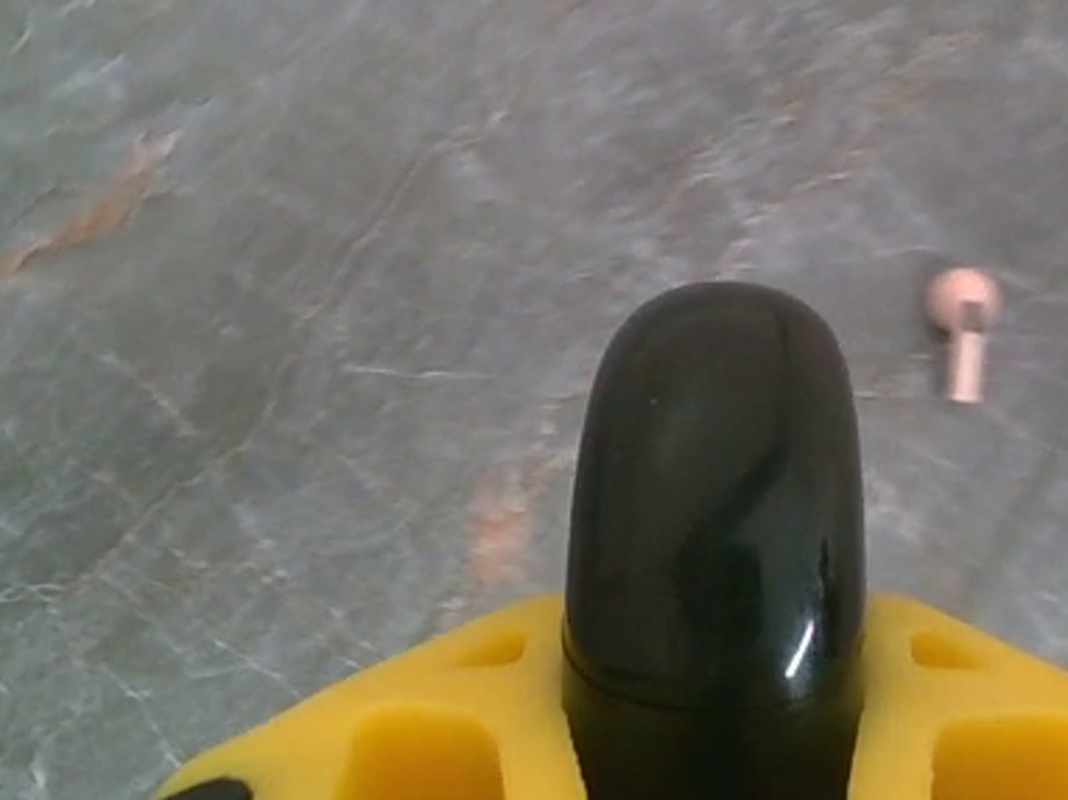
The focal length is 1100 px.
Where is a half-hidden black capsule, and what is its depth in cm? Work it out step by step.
Location: (711, 695)
Endpoints: (565, 600), (861, 609)
Size in the image = √((861 − 565)² + (609 − 600)²) = 296 px
Physical size ≈ 1.9 cm
Distance from the camera = focal length × physical size ÷ size in the image = 1100 × 1.9 ÷ 296 = 7.1 cm
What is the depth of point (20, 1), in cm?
22.5
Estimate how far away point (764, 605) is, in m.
0.066
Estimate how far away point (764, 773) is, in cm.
6.6
